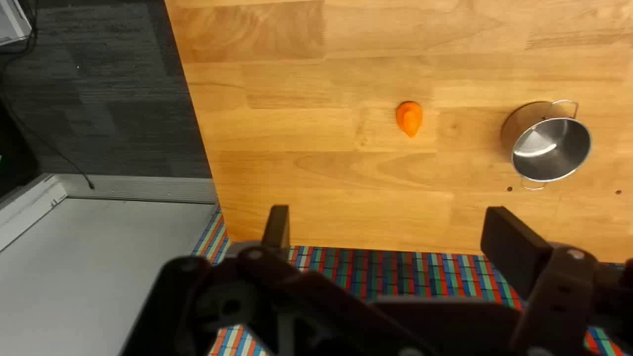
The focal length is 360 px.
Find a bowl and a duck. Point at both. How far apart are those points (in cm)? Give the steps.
Bowl: at (551, 150), depth ~ 53.8 cm
Duck: at (409, 119), depth ~ 52.3 cm
Offset in the image plane ~ 21.8 cm
Depth offset = 53.8 - 52.3 = 1.5 cm
Straight-line distance = sqrt(offset in the image plane**2 + depth offset**2) = sqrt(21.8**2 + 1.5**2) = 21.9 cm
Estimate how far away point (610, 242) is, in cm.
62.1
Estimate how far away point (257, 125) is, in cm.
60.3
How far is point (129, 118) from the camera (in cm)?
160.8
